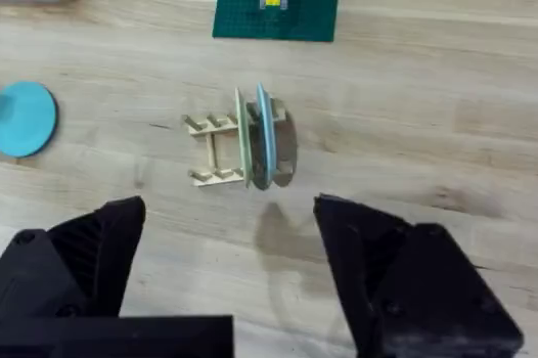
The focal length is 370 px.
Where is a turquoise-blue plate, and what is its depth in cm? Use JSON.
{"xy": [23, 119], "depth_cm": 55.8}
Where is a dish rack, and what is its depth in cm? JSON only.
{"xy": [215, 151], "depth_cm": 49.2}
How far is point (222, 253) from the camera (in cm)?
47.8
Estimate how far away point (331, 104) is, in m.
0.468
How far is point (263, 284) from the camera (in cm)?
46.3
